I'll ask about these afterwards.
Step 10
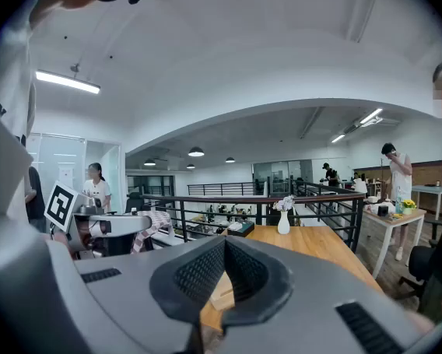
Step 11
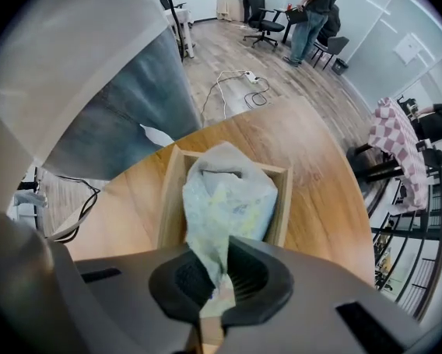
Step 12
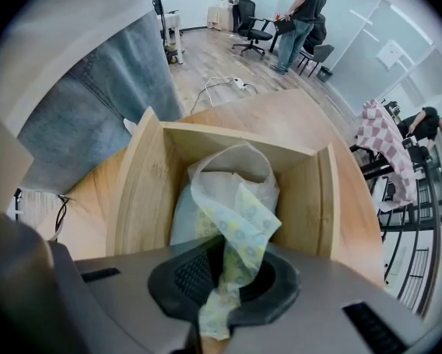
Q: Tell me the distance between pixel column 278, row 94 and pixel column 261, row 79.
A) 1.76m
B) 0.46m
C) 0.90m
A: A) 1.76m
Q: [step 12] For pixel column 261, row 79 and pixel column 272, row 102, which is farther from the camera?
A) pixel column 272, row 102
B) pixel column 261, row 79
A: B) pixel column 261, row 79
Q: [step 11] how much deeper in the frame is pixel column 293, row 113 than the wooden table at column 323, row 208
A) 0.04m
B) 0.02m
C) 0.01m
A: A) 0.04m
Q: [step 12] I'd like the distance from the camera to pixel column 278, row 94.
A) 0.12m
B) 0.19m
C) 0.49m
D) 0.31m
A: B) 0.19m
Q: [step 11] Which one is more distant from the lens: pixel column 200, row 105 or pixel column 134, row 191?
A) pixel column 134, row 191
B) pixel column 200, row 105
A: B) pixel column 200, row 105
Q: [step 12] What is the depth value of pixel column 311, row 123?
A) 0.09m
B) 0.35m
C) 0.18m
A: C) 0.18m
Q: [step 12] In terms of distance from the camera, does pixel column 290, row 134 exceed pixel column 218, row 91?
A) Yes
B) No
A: B) No
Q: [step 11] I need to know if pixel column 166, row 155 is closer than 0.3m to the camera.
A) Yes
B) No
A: A) Yes
